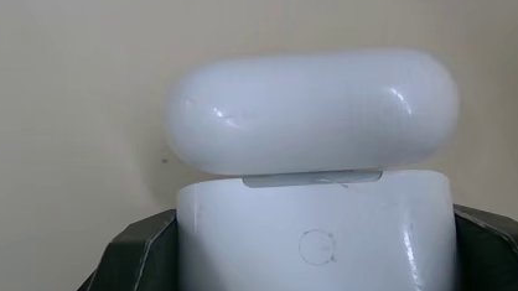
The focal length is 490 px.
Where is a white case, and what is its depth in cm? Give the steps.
Location: (315, 259)
Edges: (179, 207), (450, 201)
Size in pixels = sqrt((450 - 179)^2 + (207 - 201)^2) = 271 px
Real size: about 4.8 cm
Depth = focal length * real size / size in pixels = 490 * 4.8 / 271 = 8.7 cm
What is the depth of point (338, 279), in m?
0.080
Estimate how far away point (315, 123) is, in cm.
7.9
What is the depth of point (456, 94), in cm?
8.2
